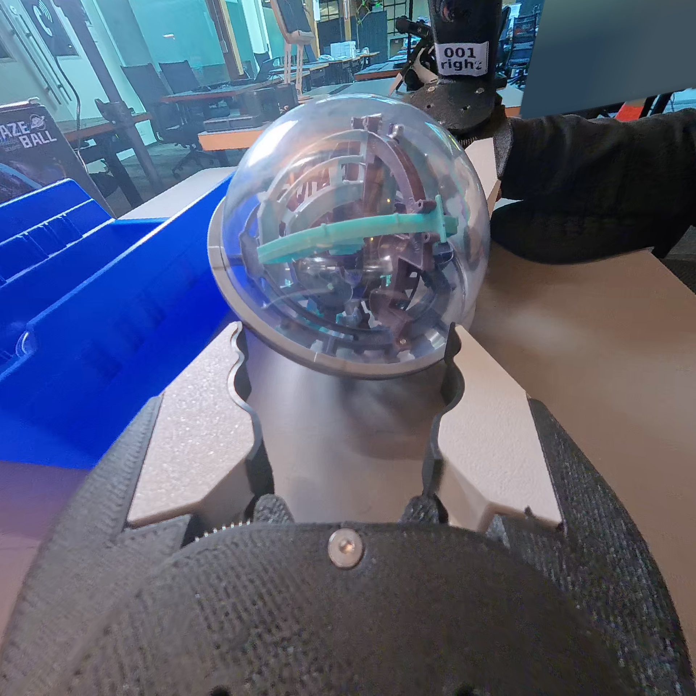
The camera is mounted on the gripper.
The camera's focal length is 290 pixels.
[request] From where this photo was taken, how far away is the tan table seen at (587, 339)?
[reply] Around 224 millimetres.
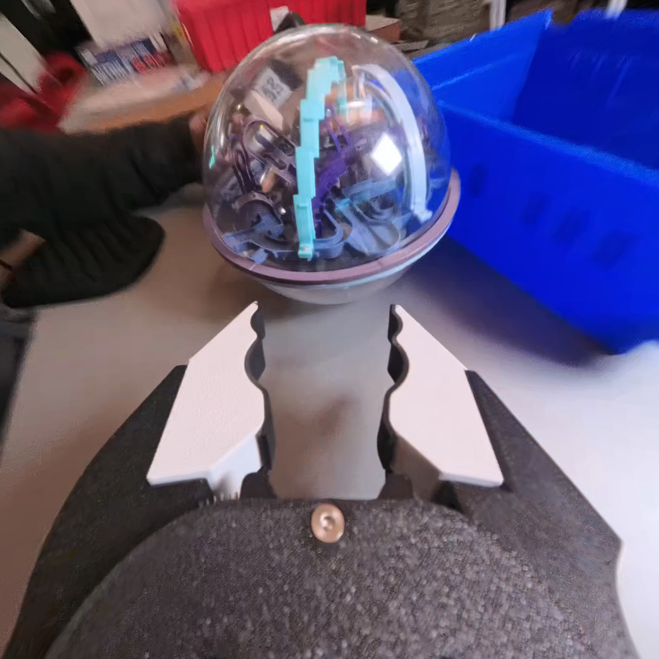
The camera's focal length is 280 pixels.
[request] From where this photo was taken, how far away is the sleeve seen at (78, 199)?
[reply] Around 330 millimetres.
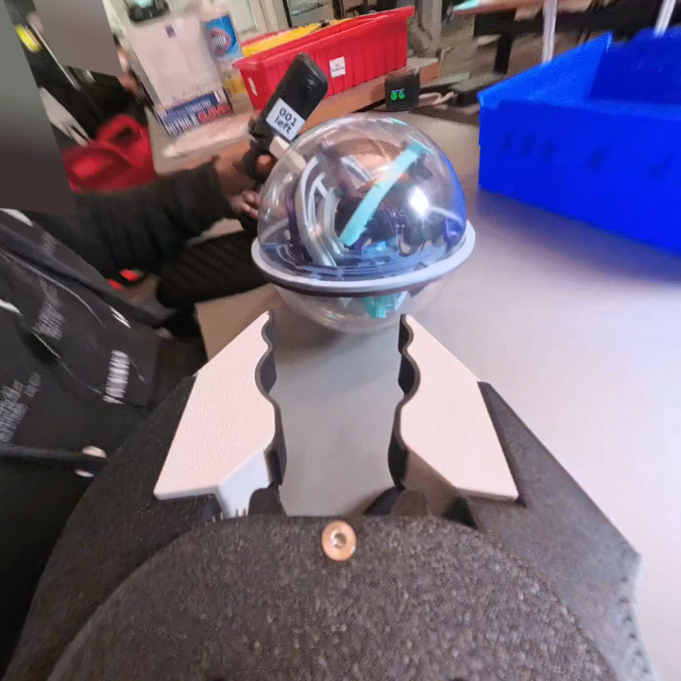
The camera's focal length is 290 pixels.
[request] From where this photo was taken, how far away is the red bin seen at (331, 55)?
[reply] Around 676 millimetres.
